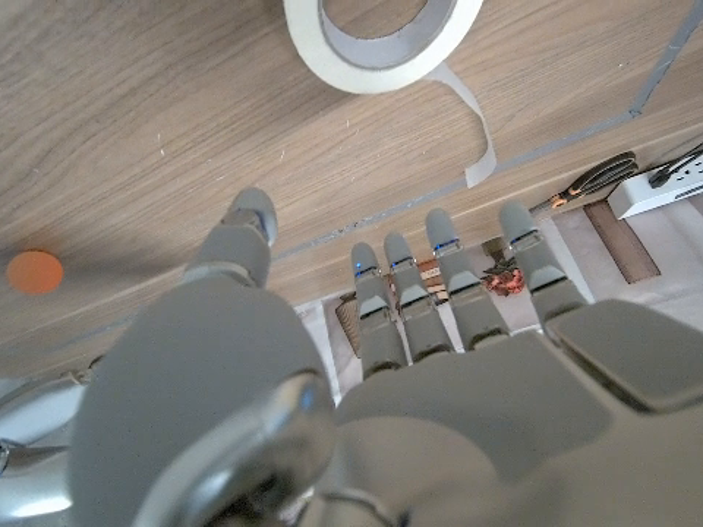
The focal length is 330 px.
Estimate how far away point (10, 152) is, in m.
0.238
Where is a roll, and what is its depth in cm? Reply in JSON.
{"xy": [384, 34], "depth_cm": 22.0}
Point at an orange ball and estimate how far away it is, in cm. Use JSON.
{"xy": [34, 271], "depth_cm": 34.8}
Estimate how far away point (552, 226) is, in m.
0.635
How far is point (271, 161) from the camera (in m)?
0.310
